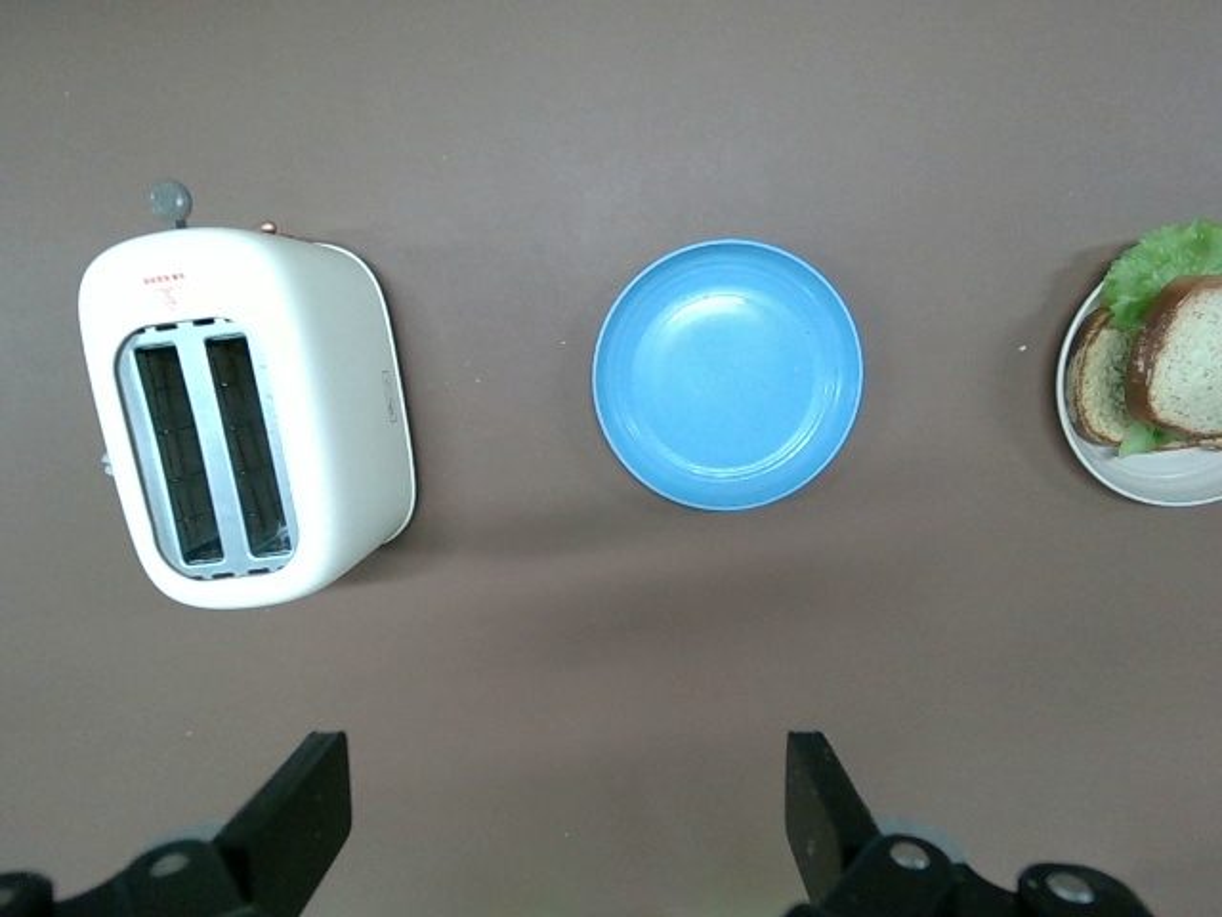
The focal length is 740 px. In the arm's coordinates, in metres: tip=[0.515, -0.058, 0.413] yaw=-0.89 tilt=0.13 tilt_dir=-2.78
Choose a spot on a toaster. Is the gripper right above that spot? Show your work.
Toaster: pixel (249, 386)
Going straight down, the gripper lands at: (625, 434)
Gap right in the picture ≈ -0.220 m
Gap up in the picture ≈ 0.052 m
Picture right, in the arm's axes = (cos(yaw), sin(yaw)) = (cos(-0.89), sin(-0.89)) = (0.629, -0.777)
Picture up, in the arm's axes = (-sin(yaw), cos(yaw)) = (0.777, 0.629)
Move = gap right * picture right + gap up * picture up = -0.220 * (0.629, -0.777) + 0.052 * (0.777, 0.629) = (-0.098, 0.204) m
Goal = tip + move = (0.515, -0.058) + (-0.098, 0.204) = (0.417, 0.146) m
Distance to move = sqrt((-0.098)^2 + 0.204^2) = 0.226 m
Lined up (within 0.02 m)? 0.226 >= 0.02, so no
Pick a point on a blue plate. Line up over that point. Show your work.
Blue plate: pixel (728, 354)
Going straight down, the gripper lands at: (625, 434)
Gap right in the picture ≈ 0.078 m
Gap up in the picture ≈ 0.058 m
Picture right, in the arm's axes = (cos(yaw), sin(yaw)) = (cos(-0.89), sin(-0.89)) = (0.629, -0.777)
Picture up, in the arm's axes = (-sin(yaw), cos(yaw)) = (0.777, 0.629)
Move = gap right * picture right + gap up * picture up = 0.078 * (0.629, -0.777) + 0.058 * (0.777, 0.629) = (0.094, -0.024) m
Goal = tip + move = (0.515, -0.058) + (0.094, -0.024) = (0.609, -0.082) m
Distance to move = sqrt(0.094^2 + (-0.024)^2) = 0.097 m
Already lined up (within 0.02 m)? 0.097 >= 0.02, so no
